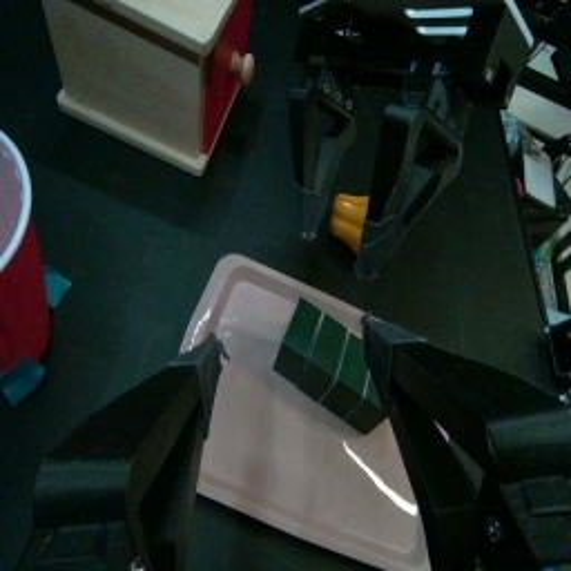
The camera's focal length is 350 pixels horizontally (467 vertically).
The photo places the point at 79,538 at a depth of 68 mm.
The camera's distance to the point at 61,505 comes out to 68 mm.
From the viewpoint of this photo, the point at 502,478 is 71 mm away.
Relative to the camera, the point at 121,511 sits at a depth of 68 mm.
The distance from the point at 61,505 to the point at 502,478 is 89 mm.
